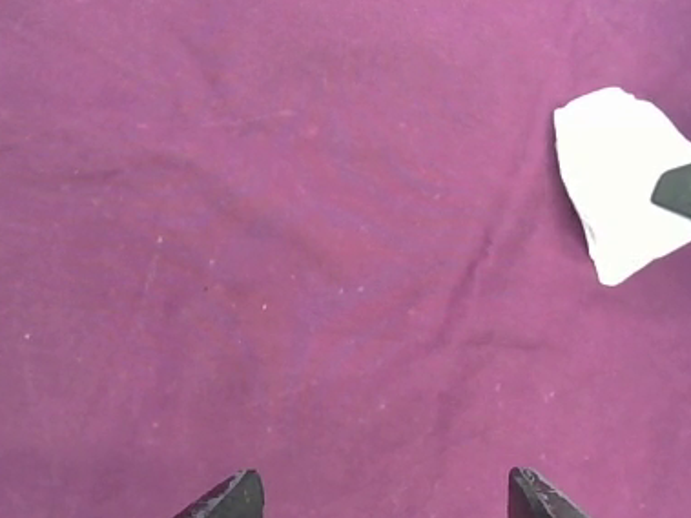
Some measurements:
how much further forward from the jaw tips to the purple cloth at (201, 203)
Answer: Approx. 12.1 centimetres.
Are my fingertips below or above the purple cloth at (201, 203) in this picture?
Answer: The fingertips appear below the purple cloth at (201, 203) in the picture.
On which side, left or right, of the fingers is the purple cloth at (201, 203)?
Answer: I'm going with left.
